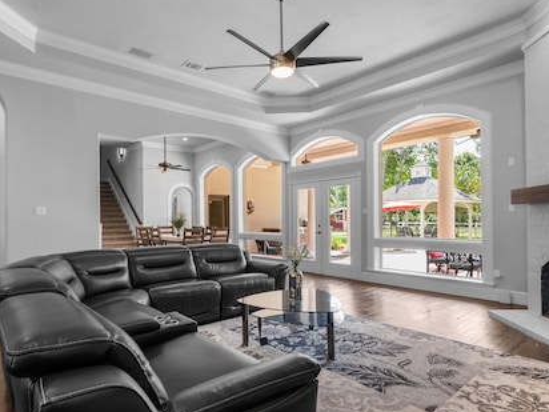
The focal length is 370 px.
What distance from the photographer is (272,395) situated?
139cm

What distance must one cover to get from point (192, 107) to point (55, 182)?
8.67ft

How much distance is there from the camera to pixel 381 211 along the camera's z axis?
278 inches

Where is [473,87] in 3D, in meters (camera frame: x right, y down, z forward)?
(2.97, -1.75, 5.65)

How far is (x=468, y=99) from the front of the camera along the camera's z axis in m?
5.71

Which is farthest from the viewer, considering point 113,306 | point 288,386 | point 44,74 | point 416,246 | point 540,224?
point 416,246

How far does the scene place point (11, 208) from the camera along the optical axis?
492cm

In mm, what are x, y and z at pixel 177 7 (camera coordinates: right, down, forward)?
(-1058, -2167, 4214)

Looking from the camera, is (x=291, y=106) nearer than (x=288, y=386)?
No

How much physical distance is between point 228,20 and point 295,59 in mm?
1139

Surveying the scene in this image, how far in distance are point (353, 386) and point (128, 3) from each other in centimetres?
433

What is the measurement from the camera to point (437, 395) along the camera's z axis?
248cm

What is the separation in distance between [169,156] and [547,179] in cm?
959

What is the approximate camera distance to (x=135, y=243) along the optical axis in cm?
1038

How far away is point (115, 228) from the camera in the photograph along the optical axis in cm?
1061

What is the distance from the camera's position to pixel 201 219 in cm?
1173

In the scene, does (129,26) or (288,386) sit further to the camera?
(129,26)

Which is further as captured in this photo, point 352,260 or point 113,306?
point 352,260

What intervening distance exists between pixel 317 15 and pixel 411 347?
373 centimetres

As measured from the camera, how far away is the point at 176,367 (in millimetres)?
1906

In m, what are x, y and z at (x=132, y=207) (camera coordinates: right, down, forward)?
(-4.16, 0.06, 10.99)

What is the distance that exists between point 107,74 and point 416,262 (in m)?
5.99

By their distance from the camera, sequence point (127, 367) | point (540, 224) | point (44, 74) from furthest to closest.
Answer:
point (44, 74)
point (540, 224)
point (127, 367)
